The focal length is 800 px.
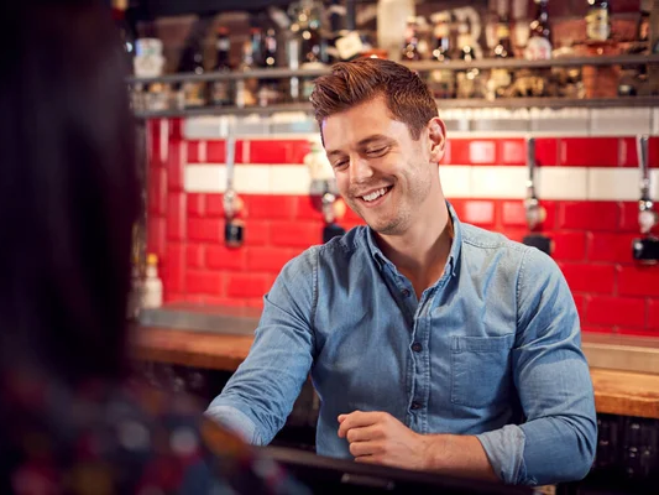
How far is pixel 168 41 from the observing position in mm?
4094

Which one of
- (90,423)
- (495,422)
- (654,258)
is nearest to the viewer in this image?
(90,423)

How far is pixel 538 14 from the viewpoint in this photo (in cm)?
331

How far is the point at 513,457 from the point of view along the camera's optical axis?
140 centimetres

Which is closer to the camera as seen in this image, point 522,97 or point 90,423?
point 90,423

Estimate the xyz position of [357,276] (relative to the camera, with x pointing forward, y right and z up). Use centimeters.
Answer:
(171, 6, -6)

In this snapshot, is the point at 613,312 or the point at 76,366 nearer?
the point at 76,366

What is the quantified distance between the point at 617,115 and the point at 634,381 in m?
1.10

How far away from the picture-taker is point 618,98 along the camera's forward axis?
2.92 meters

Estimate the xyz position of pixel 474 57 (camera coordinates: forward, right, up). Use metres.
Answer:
(3.34, 0.60, 0.79)

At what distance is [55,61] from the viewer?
0.52m

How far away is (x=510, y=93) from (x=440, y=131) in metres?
1.53

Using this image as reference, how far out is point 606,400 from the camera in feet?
7.90

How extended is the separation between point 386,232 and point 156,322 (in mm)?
2242

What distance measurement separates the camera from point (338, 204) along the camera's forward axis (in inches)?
139

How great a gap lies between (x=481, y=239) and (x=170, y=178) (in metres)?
2.58

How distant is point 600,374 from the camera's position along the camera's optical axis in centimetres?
270

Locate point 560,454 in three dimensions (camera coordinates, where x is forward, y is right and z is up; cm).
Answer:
(144, 42, -37)

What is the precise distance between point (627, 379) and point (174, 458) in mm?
2367

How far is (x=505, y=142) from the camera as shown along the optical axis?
333cm

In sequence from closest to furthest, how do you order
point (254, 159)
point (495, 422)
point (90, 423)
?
point (90, 423), point (495, 422), point (254, 159)

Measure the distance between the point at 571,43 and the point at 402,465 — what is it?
2.38 metres

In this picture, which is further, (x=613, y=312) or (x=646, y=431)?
(x=613, y=312)
